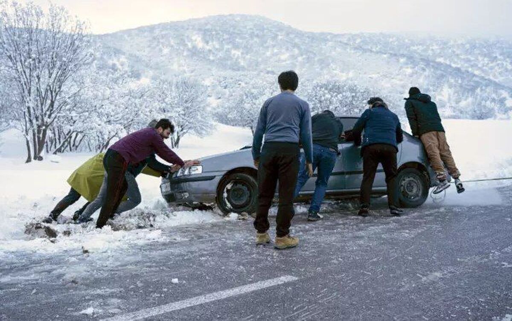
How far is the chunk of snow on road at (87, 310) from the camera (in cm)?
274.0
